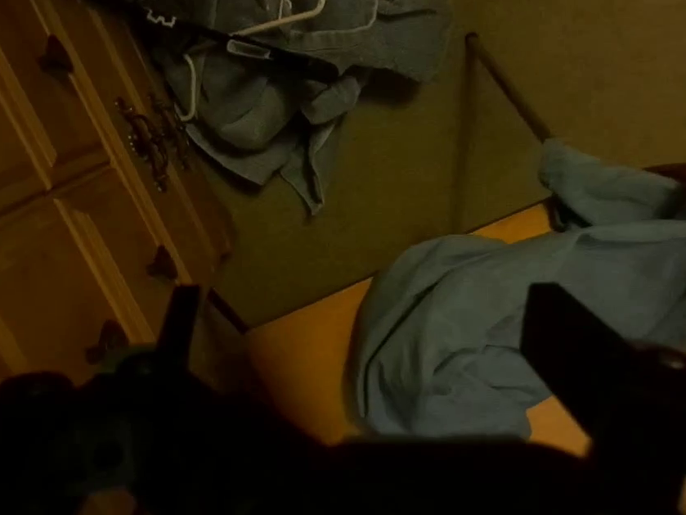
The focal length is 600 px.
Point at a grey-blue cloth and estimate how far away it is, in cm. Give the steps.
Position in the image: (445, 381)
Endpoints: (378, 432), (683, 194)
Apparent size = sqrt((683 - 378)**2 + (432 - 194)**2) = 387 px
Physical size ~ 33.7 cm
Distance = focal length * physical size / apparent size = 600 * 33.7 / 387 = 52.2 cm
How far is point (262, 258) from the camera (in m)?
0.999
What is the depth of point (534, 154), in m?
0.923
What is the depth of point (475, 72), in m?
0.896
